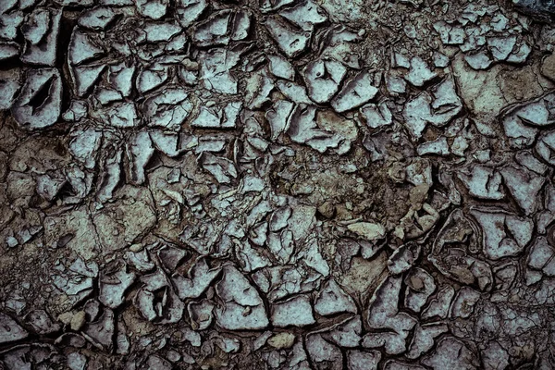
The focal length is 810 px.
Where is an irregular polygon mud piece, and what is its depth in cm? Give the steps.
Position in the image: (39, 99)
Endpoints: (28, 129), (51, 68)
Size in pixels = √((51 - 28)² + (129 - 68)²) = 65 px
Actual size ≈ 7.5 cm
Depth = focal length × actual size / size in pixels = 810 × 7.5 / 65 = 93.5 cm
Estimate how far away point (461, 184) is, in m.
0.92
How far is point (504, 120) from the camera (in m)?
0.93
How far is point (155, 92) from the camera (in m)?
0.95
